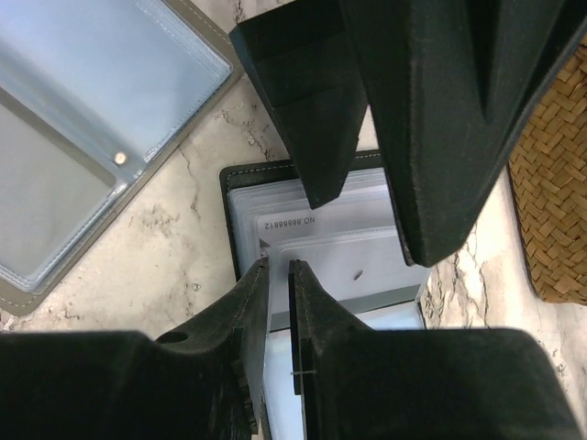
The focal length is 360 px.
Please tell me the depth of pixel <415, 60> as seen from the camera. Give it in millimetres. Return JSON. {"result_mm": 58}
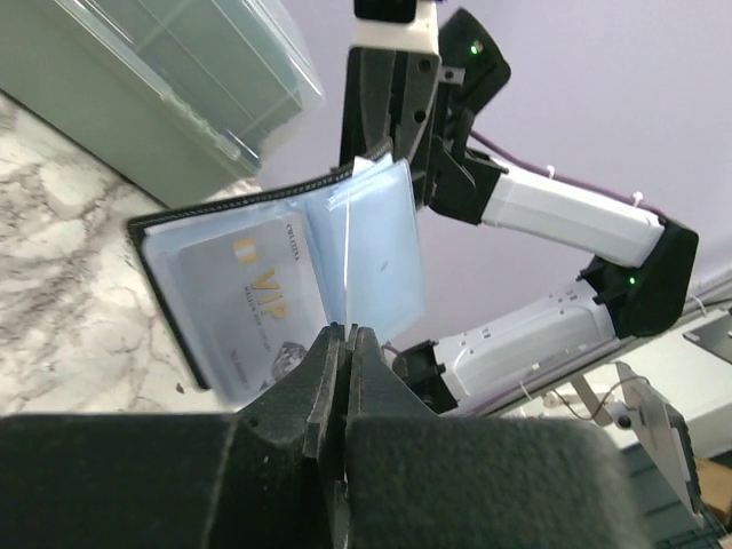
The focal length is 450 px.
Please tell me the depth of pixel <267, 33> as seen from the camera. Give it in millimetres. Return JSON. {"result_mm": 389}
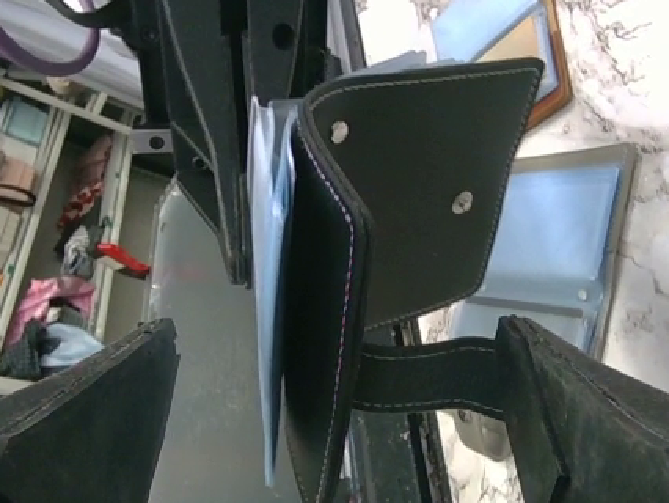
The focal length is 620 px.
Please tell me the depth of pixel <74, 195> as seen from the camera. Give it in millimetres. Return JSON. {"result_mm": 2962}
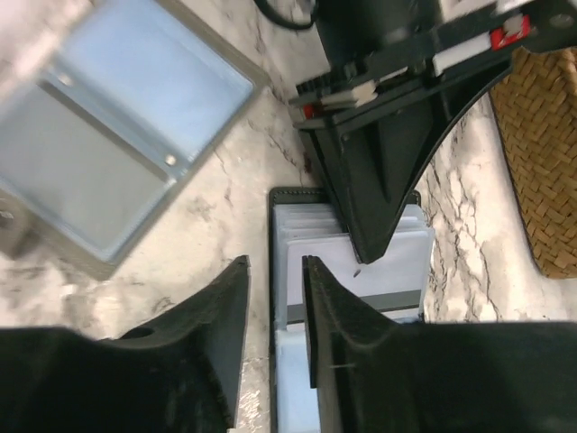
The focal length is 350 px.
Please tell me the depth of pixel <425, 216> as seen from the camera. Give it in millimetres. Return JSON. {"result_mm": 246}
